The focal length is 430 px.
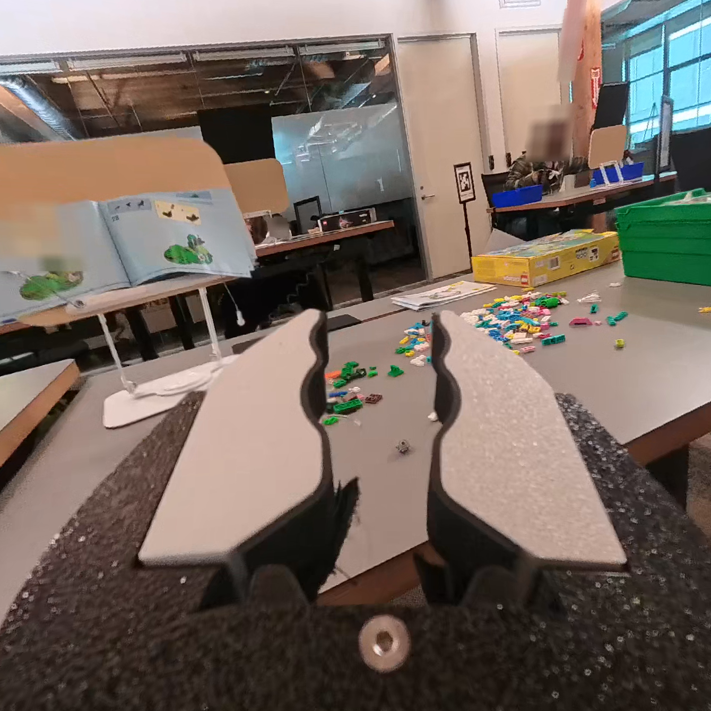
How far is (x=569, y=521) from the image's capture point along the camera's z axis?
6.6 centimetres

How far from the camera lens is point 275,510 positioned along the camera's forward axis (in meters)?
0.070

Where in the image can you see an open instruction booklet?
(91,244)

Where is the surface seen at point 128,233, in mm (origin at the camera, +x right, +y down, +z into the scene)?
(-312, -170, 609)

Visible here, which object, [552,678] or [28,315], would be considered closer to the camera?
[552,678]

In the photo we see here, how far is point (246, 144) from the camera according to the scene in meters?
1.816

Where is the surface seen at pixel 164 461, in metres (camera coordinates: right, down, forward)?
(-0.034, 0.019, 0.079)

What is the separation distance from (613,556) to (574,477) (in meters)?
0.014

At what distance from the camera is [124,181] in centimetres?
62.6

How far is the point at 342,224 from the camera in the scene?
2.348m

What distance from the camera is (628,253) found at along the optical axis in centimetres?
75.8

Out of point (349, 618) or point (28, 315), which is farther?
point (28, 315)

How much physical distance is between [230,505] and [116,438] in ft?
1.869

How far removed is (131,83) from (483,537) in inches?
181.81

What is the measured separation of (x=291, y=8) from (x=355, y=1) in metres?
0.612

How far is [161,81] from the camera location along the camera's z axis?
144.35 inches

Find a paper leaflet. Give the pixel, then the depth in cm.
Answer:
(438, 294), 94.1 cm

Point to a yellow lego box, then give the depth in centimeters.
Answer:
[543,263], 84.0 centimeters

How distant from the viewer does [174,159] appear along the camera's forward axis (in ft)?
2.196
